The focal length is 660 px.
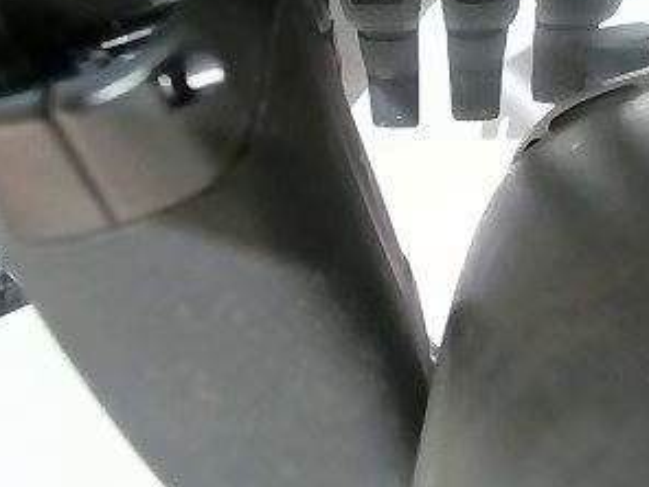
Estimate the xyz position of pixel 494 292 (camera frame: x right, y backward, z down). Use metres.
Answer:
(0.020, -0.078, 0.006)

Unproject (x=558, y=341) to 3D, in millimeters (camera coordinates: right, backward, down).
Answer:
(24, -66, 10)

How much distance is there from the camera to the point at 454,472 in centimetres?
6.4

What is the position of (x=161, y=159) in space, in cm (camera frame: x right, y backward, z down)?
(-1.2, -5.2, -0.6)

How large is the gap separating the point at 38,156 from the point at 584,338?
0.166 ft

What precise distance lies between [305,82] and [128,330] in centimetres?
2.9

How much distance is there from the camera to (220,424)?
77 millimetres

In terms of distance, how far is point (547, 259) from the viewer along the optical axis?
3.07 inches

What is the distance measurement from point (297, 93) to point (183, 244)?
0.016 m

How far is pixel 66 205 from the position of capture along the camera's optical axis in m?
0.053

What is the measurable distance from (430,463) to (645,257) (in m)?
0.032

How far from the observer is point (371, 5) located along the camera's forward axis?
130mm

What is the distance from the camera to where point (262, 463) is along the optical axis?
0.266 ft

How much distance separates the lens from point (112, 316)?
0.064 meters

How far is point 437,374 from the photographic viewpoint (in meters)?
0.078

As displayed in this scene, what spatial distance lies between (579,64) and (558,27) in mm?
19

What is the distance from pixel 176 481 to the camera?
83mm
